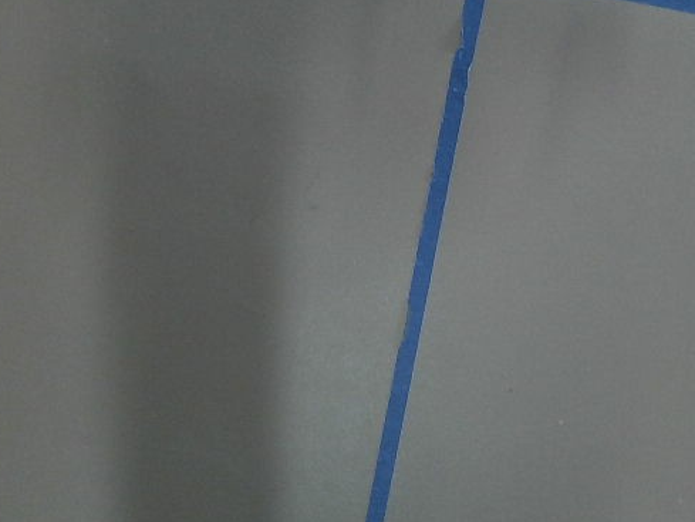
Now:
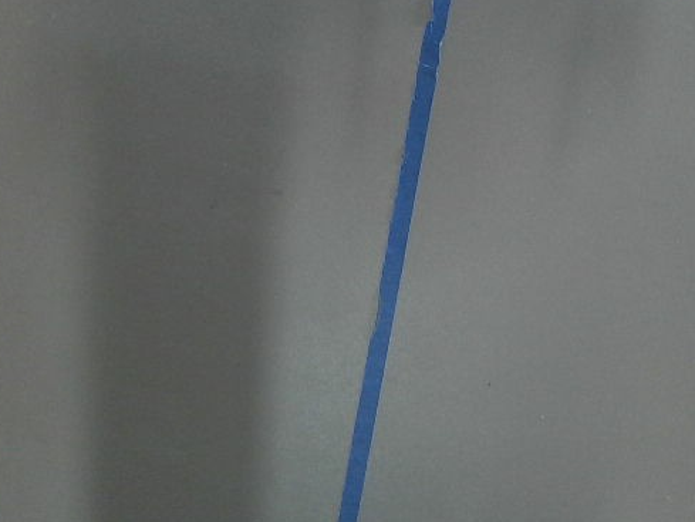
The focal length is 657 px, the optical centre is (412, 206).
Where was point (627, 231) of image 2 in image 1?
[642, 246]
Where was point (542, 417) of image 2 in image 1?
[560, 422]
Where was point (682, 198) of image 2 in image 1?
out of view
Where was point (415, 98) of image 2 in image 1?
[445, 120]
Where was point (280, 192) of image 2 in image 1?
[316, 207]
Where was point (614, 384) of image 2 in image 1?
[629, 391]
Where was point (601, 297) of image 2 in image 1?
[618, 309]
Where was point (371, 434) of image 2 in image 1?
[398, 437]
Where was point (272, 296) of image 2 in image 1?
[306, 306]
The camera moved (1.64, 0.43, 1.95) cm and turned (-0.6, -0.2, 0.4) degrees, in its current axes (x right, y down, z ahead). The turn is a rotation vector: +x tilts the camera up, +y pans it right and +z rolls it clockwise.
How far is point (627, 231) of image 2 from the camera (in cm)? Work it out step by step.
Match in image 1: (642, 246)
Lens distortion: small
With the camera's turn undone = (642, 246) rotated by (0.6, 0.2, -0.4) degrees = (645, 238)
Shift in x = 645 − 627 = 18 px
Pixels from centre = 645 − 412 = 233 px
Depth = (focal length × move right − pixels from centre × move ahead) ÷ shift = (657 × 1.64 − 233 × 1.95) ÷ 18 = (1077.48 − 454.35) ÷ 18 = 623.13 ÷ 18 = 34.6 cm
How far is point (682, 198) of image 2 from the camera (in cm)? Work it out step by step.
Match in image 1: out of view, so can't triangulate
Estimated depth ≈ 33.8 cm
